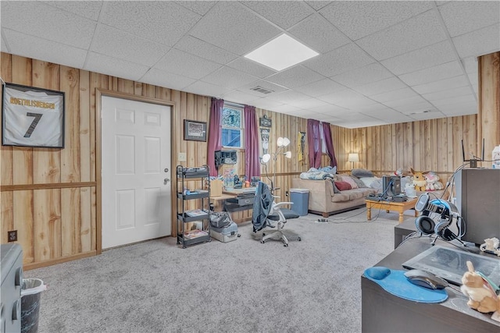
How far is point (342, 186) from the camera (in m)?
5.684
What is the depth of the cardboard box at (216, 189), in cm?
393.2
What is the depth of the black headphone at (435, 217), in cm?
121.1
